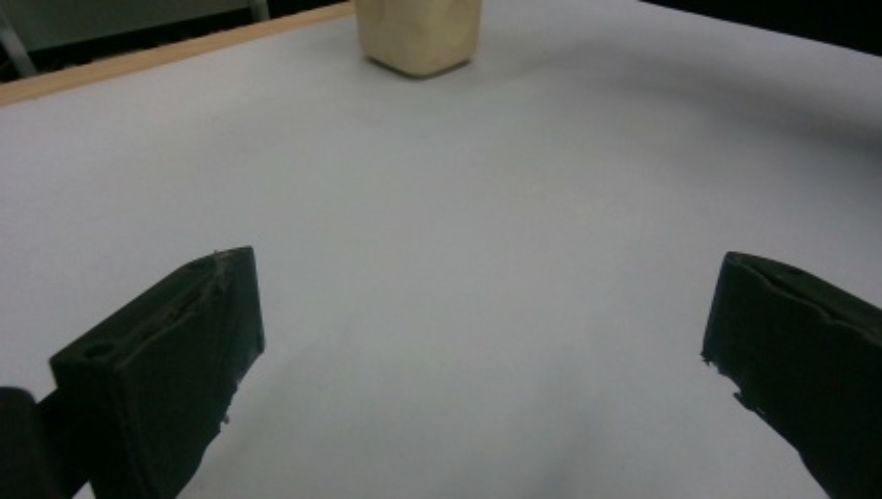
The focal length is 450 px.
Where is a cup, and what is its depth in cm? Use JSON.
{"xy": [419, 36], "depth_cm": 33.7}
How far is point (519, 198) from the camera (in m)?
0.26
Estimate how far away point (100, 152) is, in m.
0.27
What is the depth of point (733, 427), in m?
0.16
